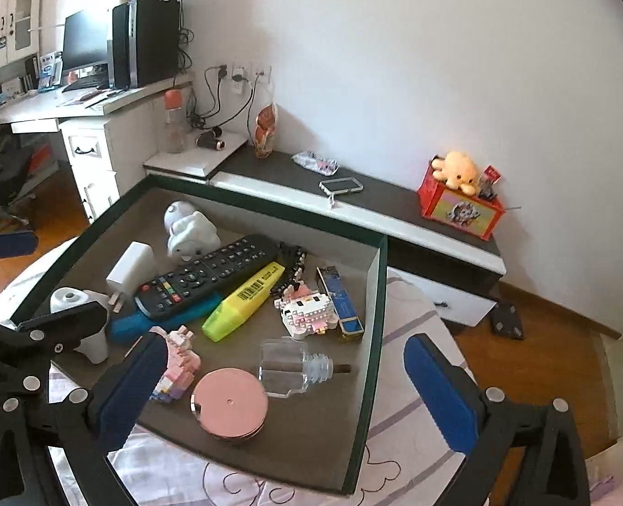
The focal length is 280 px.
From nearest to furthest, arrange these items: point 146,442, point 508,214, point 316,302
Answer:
point 146,442
point 316,302
point 508,214

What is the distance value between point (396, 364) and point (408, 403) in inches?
1.53

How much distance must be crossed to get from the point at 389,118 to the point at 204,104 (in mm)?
801

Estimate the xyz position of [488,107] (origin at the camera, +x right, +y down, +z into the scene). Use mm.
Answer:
(724, -575, 856)

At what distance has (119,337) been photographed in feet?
0.603

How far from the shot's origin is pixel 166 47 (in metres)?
0.790

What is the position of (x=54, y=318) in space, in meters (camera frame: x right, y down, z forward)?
(-0.110, 0.029, 0.082)

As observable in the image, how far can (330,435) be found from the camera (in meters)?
0.174

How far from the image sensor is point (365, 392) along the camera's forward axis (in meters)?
0.171

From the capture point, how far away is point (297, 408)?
0.186 m

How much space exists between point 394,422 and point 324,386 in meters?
0.069

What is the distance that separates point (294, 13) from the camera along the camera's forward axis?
2.567 ft

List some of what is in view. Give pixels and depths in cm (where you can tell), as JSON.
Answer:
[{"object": "yellow highlighter", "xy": [244, 302], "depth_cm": 23.2}, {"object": "rose-gold round lid", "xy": [230, 405], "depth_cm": 13.8}, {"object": "black remote", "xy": [207, 276], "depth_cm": 23.6}, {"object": "clear bottle", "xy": [292, 368]}, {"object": "shallow green-rimmed box", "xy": [370, 354], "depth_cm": 19.4}]

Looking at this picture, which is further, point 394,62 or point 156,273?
point 394,62

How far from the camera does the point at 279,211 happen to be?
0.935 ft

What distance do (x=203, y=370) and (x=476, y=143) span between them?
1224 millimetres

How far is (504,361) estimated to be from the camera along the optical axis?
108.1 centimetres

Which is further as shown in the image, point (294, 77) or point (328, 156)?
point (328, 156)
